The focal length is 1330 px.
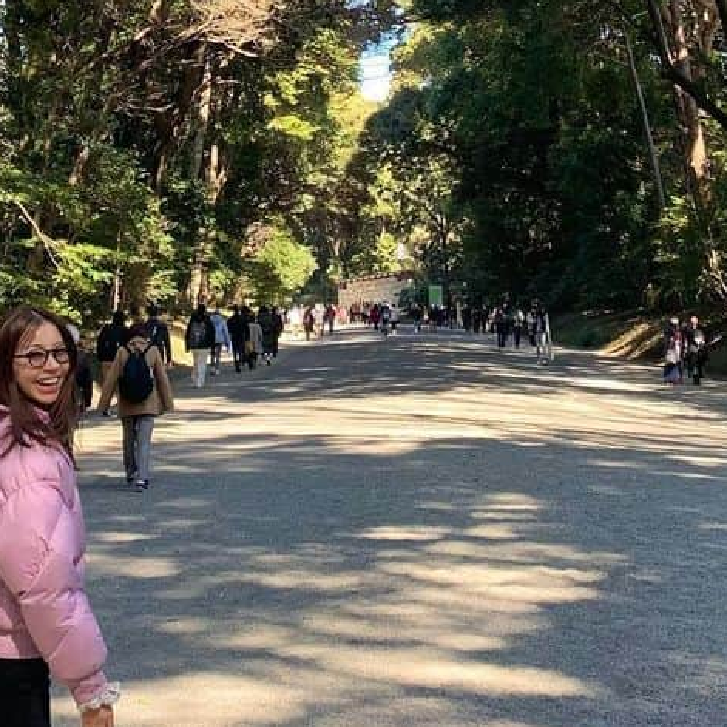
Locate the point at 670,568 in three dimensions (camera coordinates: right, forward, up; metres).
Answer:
(1.87, 8.62, -1.24)

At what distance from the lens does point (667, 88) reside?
45.4m

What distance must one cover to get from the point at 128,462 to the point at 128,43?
648 inches

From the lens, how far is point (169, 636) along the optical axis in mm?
6976

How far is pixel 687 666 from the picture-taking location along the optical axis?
6373 millimetres

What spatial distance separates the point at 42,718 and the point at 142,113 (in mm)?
27959

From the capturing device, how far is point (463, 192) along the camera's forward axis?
5637 centimetres

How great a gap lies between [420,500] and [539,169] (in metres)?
45.0

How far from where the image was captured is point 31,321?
129 inches

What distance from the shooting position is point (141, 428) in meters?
12.4

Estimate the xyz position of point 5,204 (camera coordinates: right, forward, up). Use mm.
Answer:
(-5636, 20400, 2487)

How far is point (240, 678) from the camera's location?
6203 millimetres

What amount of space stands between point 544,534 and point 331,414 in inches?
407

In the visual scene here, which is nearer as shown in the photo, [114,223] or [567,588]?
[567,588]

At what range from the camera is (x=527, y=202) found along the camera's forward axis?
57057 mm

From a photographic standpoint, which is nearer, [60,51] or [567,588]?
[567,588]

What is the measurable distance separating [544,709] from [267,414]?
14.8 metres

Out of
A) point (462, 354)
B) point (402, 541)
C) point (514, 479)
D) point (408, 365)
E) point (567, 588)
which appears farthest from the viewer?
point (462, 354)

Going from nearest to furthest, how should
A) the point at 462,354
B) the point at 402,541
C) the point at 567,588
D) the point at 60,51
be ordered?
the point at 567,588, the point at 402,541, the point at 60,51, the point at 462,354

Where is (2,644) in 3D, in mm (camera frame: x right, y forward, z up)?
(-856, 3169, -660)

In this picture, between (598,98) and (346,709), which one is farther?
(598,98)

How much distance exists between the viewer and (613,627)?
23.2ft

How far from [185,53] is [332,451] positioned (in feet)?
57.3
